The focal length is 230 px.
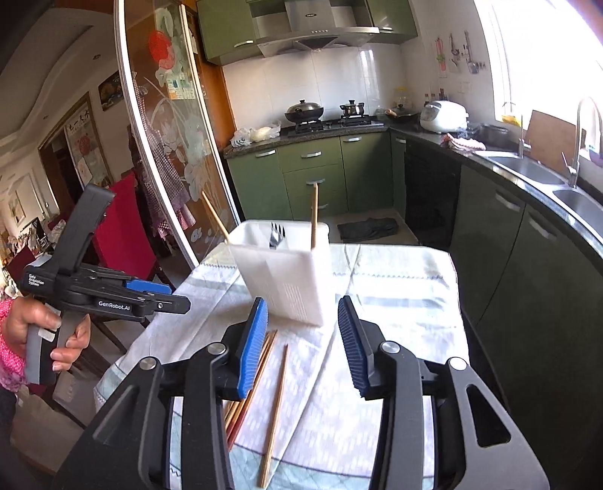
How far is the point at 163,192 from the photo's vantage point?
0.85 m

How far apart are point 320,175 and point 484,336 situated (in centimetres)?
152.5

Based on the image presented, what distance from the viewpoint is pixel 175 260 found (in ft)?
6.70

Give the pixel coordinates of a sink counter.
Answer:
(528, 170)

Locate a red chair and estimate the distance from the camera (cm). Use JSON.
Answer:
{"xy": [124, 226], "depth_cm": 93.1}

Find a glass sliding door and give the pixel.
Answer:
[166, 132]

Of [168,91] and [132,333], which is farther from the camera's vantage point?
[132,333]

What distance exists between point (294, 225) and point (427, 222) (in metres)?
1.24

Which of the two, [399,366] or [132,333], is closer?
[399,366]

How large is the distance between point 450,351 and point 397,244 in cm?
142.1

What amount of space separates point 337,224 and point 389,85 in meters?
1.49

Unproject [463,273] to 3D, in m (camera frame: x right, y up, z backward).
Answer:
(0.803, -0.121, -0.930)

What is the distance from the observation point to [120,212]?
884 mm

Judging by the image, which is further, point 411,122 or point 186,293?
point 411,122

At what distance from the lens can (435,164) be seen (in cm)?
98.9

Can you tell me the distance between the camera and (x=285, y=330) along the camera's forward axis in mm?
366

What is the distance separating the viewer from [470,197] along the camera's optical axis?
0.77 meters

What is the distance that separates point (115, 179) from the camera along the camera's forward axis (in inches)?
84.43

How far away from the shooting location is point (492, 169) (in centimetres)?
58.2

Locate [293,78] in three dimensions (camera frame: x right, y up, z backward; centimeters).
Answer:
(-5.9, 154.1, -170.1)
